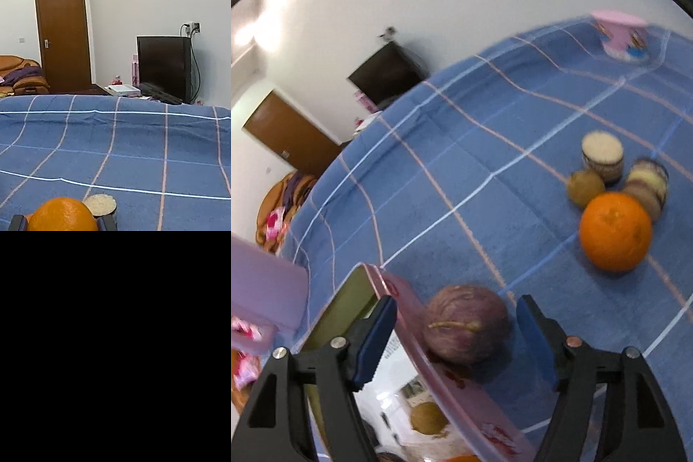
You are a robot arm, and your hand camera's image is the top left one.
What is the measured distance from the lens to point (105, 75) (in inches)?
157.54

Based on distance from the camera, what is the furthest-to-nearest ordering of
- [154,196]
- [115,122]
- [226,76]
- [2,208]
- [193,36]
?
1. [193,36]
2. [226,76]
3. [115,122]
4. [154,196]
5. [2,208]

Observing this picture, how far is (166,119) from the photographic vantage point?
419 millimetres

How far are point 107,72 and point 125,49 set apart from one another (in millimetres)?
973

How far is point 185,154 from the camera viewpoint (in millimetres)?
381

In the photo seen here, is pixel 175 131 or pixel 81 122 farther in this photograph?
pixel 81 122

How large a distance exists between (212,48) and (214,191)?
4.712 ft

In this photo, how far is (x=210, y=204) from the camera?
0.262 m

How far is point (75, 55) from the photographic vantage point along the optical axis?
4.465 meters

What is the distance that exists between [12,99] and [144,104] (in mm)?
286

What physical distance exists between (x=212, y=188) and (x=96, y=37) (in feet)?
13.897

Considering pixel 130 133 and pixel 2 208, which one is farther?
pixel 130 133

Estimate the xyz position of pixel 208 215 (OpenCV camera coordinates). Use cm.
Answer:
(10.6, 10.2, 24.2)

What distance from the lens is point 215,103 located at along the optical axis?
5.100 feet

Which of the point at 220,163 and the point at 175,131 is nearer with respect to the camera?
the point at 220,163

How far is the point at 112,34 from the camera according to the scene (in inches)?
135.11

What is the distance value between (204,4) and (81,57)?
327.7 cm

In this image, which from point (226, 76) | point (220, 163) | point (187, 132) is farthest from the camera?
point (226, 76)

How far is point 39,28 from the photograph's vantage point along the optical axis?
4.127 metres

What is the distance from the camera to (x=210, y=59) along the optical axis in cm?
156.0

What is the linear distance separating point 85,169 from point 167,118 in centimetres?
16.9

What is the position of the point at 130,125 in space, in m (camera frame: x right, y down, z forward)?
(0.025, 0.017, 0.427)

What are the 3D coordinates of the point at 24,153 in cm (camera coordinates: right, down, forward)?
(-14.9, 6.1, 38.7)
